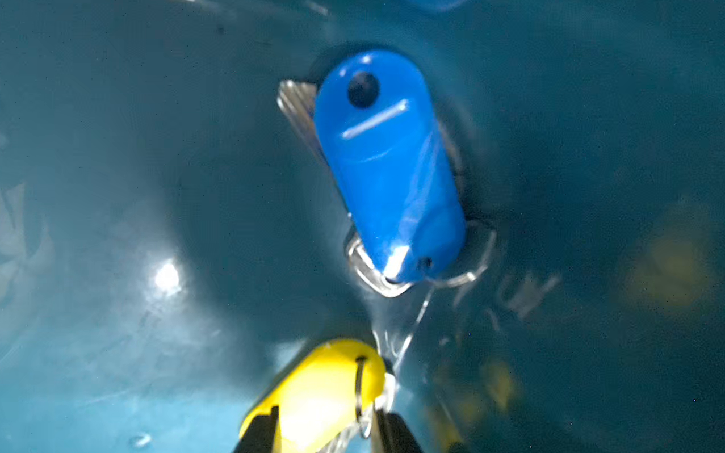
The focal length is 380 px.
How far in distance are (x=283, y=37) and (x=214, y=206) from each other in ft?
0.123

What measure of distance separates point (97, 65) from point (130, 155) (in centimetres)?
1.6

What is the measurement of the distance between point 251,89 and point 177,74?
1.4 centimetres

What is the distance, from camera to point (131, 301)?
0.086 metres

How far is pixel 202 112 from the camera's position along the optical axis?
0.238ft

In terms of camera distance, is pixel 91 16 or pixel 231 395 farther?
pixel 231 395

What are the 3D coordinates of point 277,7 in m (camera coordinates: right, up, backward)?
(-0.016, 0.037, -0.067)

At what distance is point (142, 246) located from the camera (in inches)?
3.21

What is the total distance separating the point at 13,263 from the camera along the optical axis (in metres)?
0.073

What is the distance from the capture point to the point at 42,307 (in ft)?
0.255

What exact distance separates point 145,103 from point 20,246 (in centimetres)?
4.0

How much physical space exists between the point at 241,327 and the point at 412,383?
49 millimetres

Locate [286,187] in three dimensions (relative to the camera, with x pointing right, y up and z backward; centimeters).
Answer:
(-1.8, 0.9, -8.6)

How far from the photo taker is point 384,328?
0.347ft

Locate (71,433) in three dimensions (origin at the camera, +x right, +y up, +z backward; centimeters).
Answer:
(-8.0, -5.3, -9.6)

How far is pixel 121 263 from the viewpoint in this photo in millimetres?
82

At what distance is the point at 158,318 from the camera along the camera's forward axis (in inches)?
3.55

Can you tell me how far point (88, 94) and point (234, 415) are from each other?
0.086 meters

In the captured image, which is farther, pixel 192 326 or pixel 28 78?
pixel 192 326

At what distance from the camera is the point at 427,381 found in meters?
0.104
